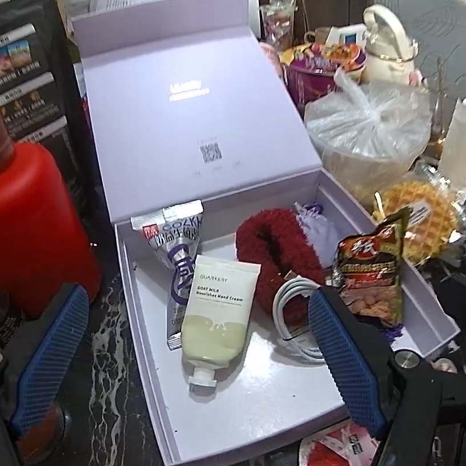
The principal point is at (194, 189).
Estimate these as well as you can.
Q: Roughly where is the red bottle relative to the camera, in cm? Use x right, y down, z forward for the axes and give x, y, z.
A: (-13.1, 1.9, 22.8)
